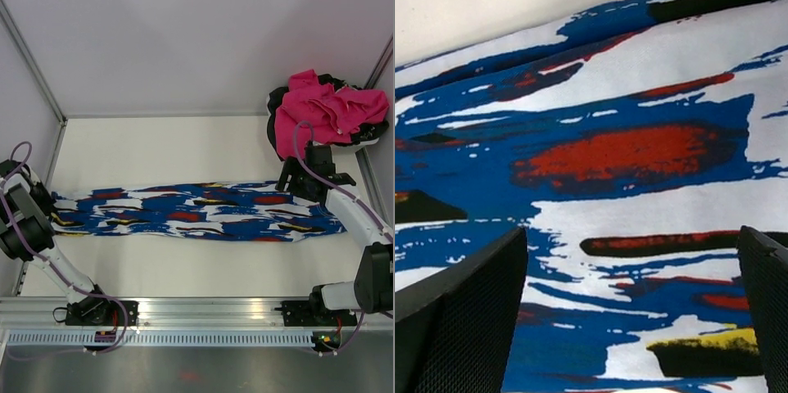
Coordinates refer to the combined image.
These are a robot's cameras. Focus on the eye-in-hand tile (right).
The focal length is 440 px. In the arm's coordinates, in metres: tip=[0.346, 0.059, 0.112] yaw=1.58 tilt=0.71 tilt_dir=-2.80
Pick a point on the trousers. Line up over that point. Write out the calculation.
Trousers: at (649, 153)
Going straight down, the gripper lands at: (675, 186)
Error right in the image ≈ -0.015 m
Error up in the image ≈ 0.016 m
Image right, in the arm's axes = (cos(yaw), sin(yaw)) = (cos(1.58), sin(1.58)) = (-0.009, 1.000)
Image up, in the arm's axes = (-sin(yaw), cos(yaw)) = (-1.000, -0.009)
Move = error right × image right + error up × image up = -0.015 × (-0.009, 1.000) + 0.016 × (-1.000, -0.009) = (-0.016, -0.015) m
Target = tip + move = (0.346, 0.059) + (-0.016, -0.015) = (0.330, 0.044) m
Length of the move = √((-0.016)² + (-0.015)²) = 0.022 m
Already lined up (within 0.02 m)? 0.022 ≥ 0.02, so no
